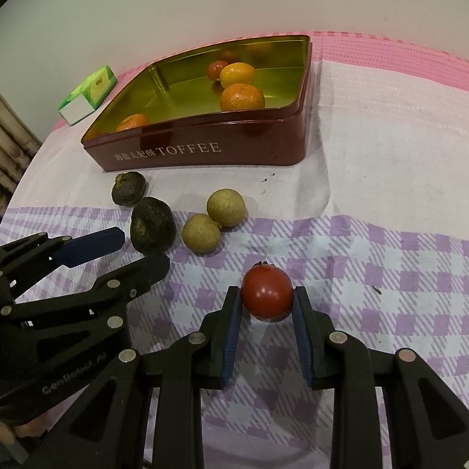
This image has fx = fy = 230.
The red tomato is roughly 2.6 cm across.
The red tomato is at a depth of 11.0 cm.
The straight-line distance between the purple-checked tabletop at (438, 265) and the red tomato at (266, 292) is 10.9 cm.
